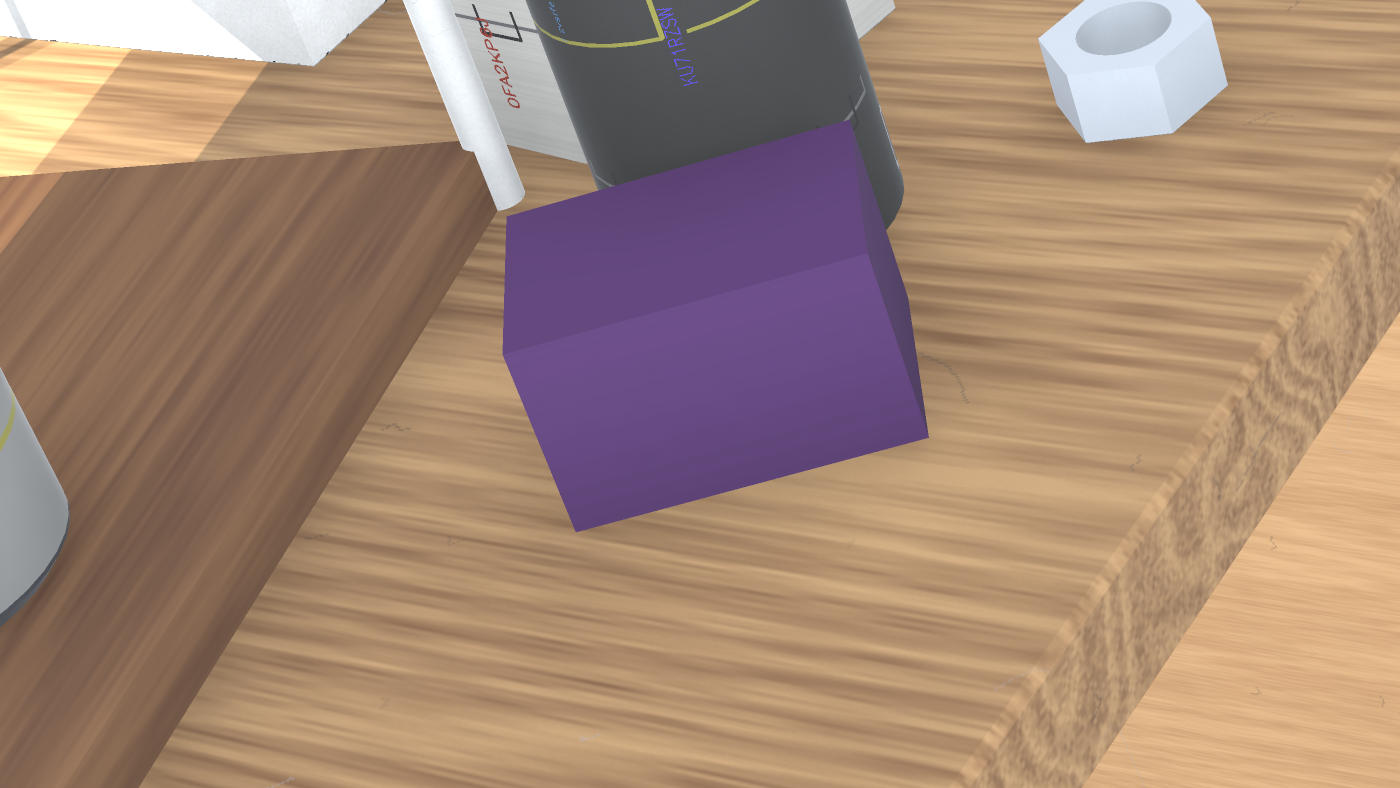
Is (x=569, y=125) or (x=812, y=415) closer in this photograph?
(x=812, y=415)

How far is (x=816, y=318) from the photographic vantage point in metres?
0.639

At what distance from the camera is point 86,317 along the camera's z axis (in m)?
0.757

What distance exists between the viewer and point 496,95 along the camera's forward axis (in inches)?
30.89

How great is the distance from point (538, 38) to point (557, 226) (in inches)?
3.81

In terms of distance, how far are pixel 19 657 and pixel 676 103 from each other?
0.164 metres

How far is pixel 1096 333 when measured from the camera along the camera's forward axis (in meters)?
0.666

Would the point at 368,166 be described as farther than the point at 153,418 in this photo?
Yes

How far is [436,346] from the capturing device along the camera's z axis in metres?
0.735

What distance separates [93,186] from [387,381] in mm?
118

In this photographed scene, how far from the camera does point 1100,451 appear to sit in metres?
0.636

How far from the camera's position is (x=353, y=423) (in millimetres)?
715

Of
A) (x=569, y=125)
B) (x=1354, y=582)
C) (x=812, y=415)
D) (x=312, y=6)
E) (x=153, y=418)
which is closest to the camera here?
(x=812, y=415)

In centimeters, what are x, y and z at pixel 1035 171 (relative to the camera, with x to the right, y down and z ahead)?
(6.9, -4.6, 71.9)

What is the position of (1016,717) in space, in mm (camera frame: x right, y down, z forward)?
(53, 55, 587)

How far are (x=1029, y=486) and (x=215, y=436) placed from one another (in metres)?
0.172

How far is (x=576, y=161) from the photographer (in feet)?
2.558
